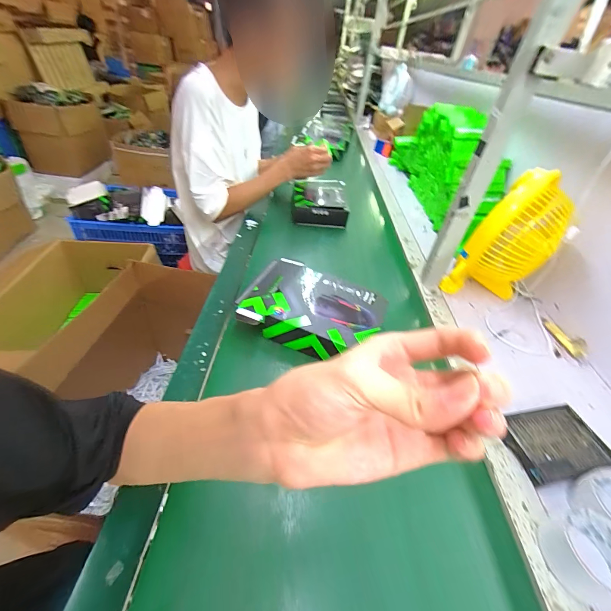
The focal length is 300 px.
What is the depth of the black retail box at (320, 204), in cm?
93.9
